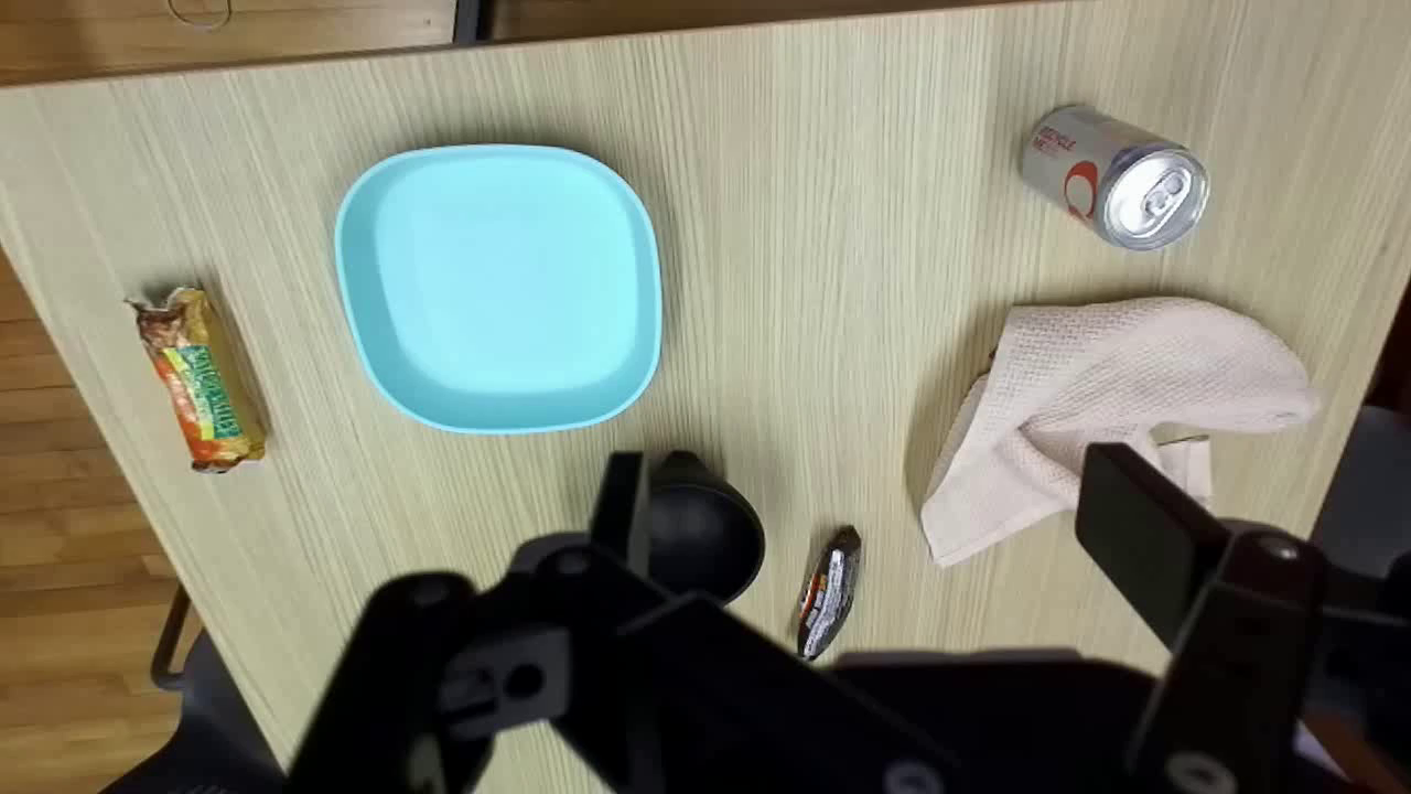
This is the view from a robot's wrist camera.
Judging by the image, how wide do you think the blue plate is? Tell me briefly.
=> Close to 18.6 cm.
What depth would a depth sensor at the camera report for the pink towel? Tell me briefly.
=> The camera is 56.4 cm from the pink towel.
